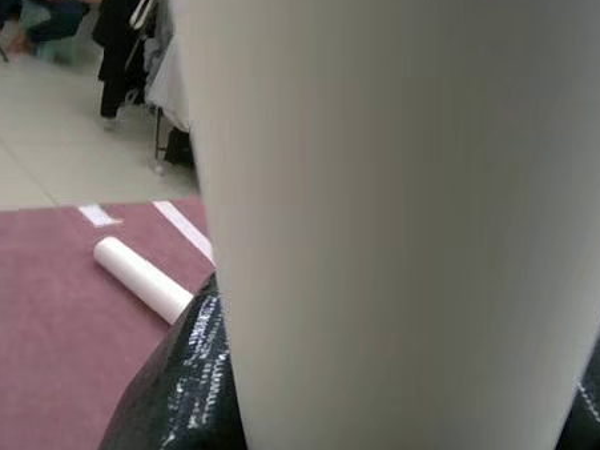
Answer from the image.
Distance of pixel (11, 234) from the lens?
Roughly 0.503 m from the viewpoint.
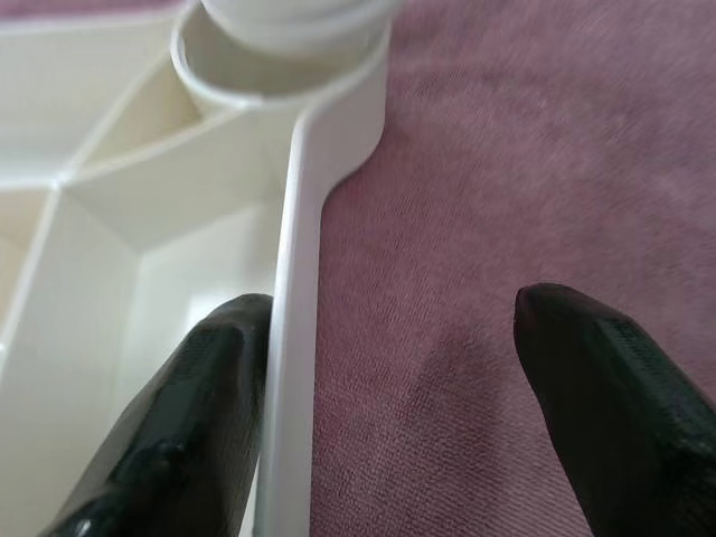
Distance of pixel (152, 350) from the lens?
Roughly 0.140 m from the viewpoint.
